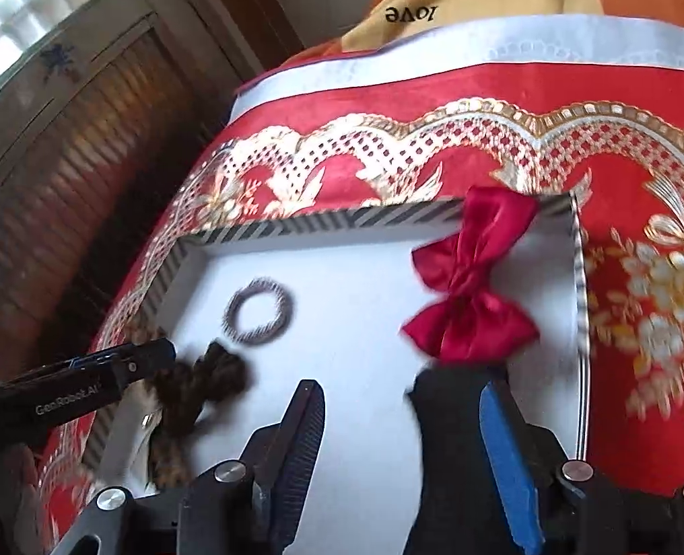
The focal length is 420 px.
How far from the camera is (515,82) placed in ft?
0.88

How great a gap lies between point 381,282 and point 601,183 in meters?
0.16

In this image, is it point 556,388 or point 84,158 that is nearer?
point 556,388

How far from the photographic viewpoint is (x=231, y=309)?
32.2 cm

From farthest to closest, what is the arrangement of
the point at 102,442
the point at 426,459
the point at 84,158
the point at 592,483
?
the point at 84,158 → the point at 102,442 → the point at 426,459 → the point at 592,483

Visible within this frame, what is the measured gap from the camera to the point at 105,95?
499 millimetres

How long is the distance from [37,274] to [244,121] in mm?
349

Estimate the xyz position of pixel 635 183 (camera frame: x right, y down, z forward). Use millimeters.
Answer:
(187, -63, 215)

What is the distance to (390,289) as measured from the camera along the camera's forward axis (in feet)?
0.87

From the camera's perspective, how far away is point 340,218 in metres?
0.29

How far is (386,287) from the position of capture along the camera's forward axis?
0.27 meters

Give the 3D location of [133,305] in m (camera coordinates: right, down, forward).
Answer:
(-0.228, 0.029, 0.412)

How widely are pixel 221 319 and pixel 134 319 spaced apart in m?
0.08

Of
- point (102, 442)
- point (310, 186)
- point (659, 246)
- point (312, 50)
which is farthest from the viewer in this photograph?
point (312, 50)

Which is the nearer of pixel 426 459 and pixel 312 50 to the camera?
pixel 426 459

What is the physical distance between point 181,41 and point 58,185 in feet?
1.01

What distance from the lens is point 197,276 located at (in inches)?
14.62

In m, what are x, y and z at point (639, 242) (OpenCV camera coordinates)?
(0.177, -0.022, 0.203)

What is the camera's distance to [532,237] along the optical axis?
23.6 cm

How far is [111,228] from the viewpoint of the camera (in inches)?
21.66

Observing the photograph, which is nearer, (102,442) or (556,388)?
(556,388)

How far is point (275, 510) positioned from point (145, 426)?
26.6 cm

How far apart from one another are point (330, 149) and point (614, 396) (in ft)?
0.96
